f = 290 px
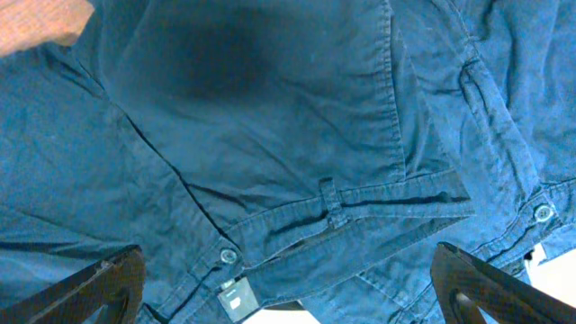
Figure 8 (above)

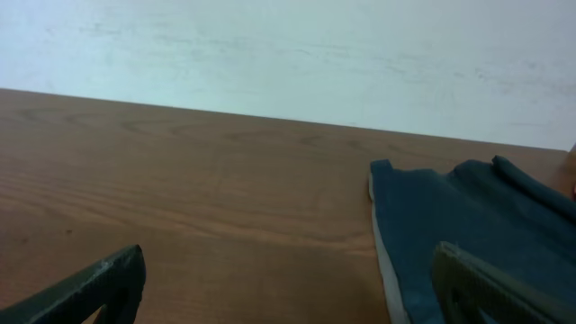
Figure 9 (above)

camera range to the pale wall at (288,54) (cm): 53.9
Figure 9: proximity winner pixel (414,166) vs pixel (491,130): pixel (414,166)
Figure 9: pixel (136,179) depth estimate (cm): 39.4
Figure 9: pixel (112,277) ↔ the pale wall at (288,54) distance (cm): 51.6
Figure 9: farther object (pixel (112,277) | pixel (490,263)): pixel (490,263)
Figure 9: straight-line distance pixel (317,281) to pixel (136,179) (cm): 27.4
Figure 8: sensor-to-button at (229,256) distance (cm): 26.0
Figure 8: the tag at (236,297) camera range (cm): 26.8
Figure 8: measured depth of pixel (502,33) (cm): 25.9
